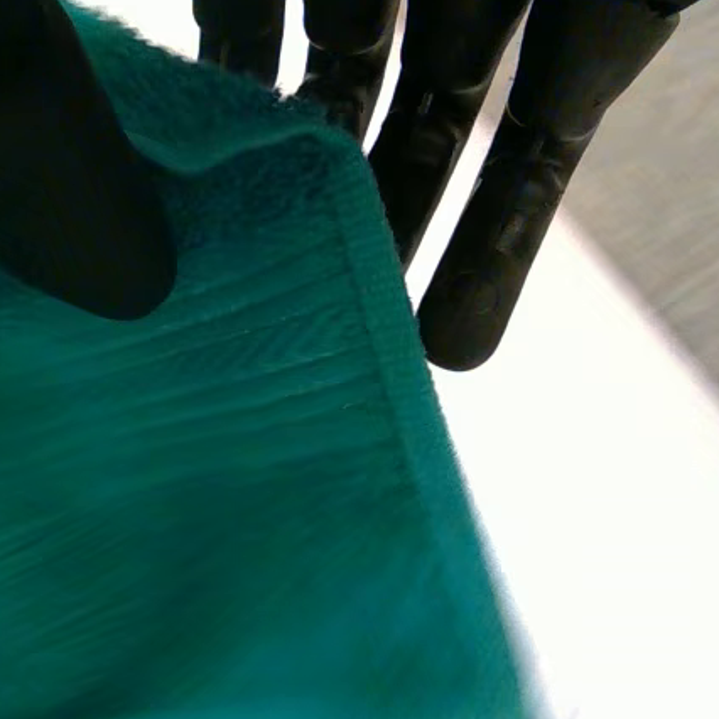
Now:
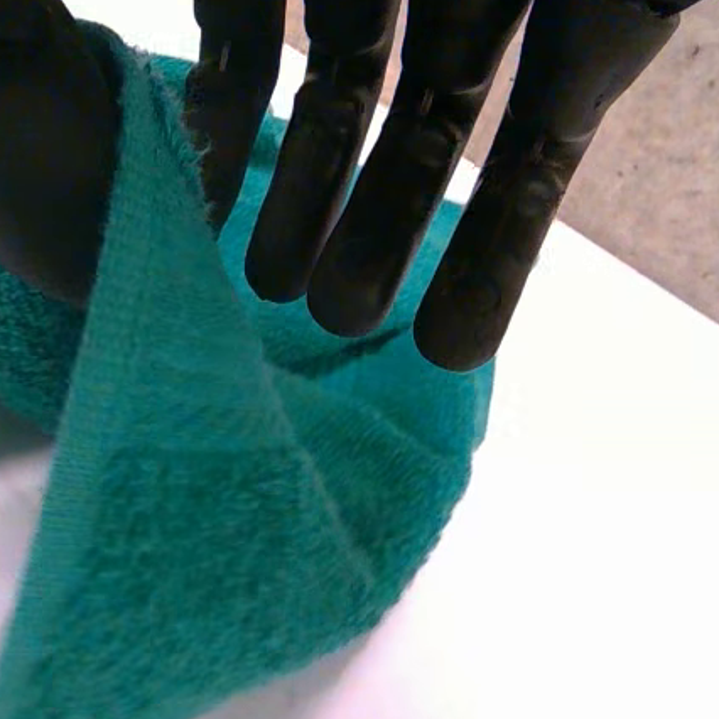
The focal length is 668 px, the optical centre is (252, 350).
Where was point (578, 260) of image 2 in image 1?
out of view
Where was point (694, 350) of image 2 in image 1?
out of view
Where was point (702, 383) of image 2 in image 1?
out of view
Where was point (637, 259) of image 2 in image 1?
out of view
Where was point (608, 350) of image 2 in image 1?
out of view
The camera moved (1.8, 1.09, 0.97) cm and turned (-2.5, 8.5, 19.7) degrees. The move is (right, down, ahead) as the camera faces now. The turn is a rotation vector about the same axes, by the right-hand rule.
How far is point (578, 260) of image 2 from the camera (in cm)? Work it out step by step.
In image 1: out of view, so can't triangulate
Depth ≈ 52.1 cm
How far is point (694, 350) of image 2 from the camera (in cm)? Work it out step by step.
In image 1: out of view, so can't triangulate
Depth ≈ 47.0 cm
